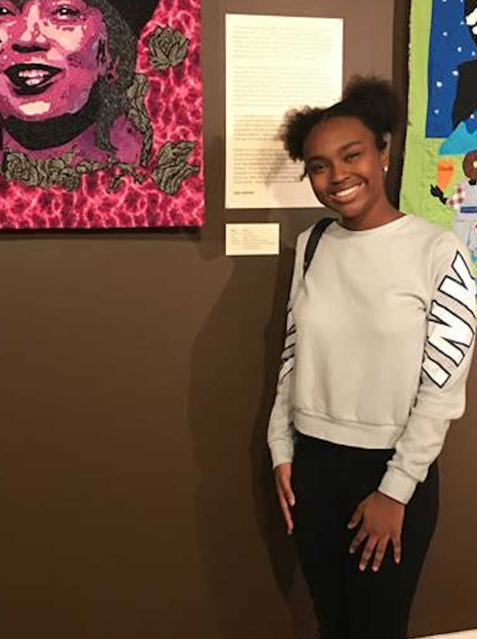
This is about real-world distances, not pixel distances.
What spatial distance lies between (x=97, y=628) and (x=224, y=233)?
948mm

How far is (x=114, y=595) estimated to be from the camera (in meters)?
2.19

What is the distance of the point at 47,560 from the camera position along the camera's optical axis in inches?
84.0

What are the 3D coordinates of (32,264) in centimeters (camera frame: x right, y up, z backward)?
(-44, 12, -202)

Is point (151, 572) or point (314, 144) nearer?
point (314, 144)

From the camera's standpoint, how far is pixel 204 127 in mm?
2080

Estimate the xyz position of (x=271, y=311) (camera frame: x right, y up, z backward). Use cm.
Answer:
(7, 2, -219)

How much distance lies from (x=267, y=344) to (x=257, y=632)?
2.32 feet

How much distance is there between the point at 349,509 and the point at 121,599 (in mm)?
648

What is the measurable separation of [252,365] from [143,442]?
0.30 metres

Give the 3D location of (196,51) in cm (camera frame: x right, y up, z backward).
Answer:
(-9, 57, -201)

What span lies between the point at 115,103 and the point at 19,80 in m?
0.20

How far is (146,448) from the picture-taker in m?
2.16

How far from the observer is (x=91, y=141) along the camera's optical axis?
1.98 meters

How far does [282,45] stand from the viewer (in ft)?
6.87

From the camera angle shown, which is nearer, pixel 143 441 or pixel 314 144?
pixel 314 144

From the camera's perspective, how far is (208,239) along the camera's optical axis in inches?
83.8

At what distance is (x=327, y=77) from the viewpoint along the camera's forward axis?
2140 mm

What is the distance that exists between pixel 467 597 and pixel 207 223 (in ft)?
3.92

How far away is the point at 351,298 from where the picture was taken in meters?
1.82
